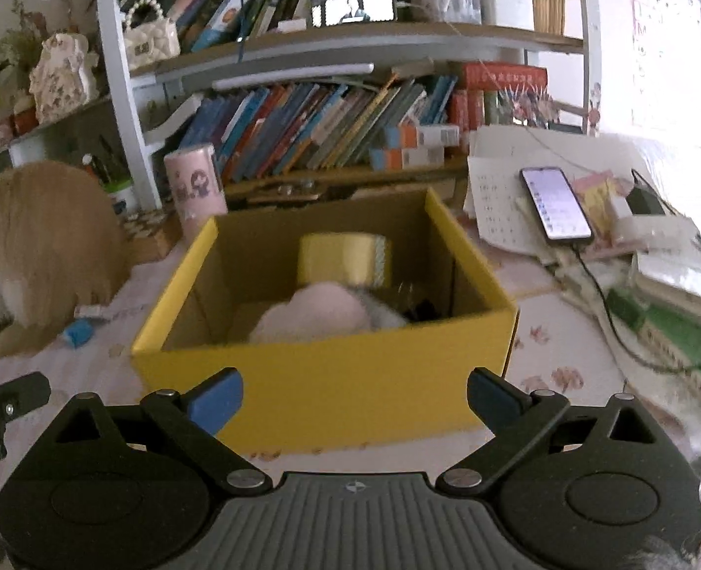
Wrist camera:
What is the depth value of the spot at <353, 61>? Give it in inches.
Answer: The spot at <353, 61> sits about 27.1in away.
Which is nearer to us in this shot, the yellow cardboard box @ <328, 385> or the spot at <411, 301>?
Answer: Closer: the yellow cardboard box @ <328, 385>
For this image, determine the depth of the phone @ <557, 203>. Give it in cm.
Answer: 46.4cm from the camera.
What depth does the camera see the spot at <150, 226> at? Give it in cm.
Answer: 57.9cm from the camera.
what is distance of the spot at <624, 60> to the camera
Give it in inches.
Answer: Maybe 30.5in.
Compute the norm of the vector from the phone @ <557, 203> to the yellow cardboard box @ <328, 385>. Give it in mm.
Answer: I get 435mm.
